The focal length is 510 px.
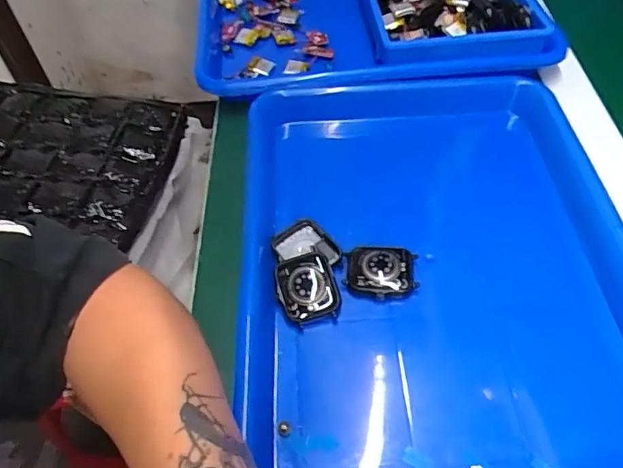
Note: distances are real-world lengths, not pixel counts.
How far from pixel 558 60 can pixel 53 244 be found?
1.399 feet

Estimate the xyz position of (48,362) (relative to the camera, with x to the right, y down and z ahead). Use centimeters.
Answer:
(-14.6, 7.1, 28.5)

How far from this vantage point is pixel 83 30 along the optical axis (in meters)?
1.33

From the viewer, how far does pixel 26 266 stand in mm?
279

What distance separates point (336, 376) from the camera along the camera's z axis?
0.990 feet

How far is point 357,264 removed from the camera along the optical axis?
0.34m

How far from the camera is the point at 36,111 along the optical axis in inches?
24.12

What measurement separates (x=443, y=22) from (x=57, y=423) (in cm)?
79.2

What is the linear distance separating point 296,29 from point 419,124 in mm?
175

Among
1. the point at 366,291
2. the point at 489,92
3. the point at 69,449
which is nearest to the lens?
the point at 366,291

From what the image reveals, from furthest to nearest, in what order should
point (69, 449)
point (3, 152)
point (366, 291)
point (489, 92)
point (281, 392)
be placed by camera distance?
point (69, 449) > point (3, 152) > point (489, 92) > point (366, 291) > point (281, 392)

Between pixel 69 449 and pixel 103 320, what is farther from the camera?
pixel 69 449

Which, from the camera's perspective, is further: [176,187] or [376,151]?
[176,187]

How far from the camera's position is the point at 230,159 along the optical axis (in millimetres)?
494

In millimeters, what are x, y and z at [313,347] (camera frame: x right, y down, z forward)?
(1, 70, 317)

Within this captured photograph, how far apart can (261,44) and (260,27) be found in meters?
0.02

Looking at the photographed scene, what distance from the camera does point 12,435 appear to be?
99.0 centimetres

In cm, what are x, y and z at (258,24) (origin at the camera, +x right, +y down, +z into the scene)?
(-5.4, -21.2, 52.1)

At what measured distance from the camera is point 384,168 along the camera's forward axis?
1.744 ft

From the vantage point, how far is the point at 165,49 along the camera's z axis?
1.37 metres

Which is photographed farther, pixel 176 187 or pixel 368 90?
pixel 176 187

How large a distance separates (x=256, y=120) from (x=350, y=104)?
0.08 m

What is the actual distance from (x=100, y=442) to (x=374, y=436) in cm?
68.1
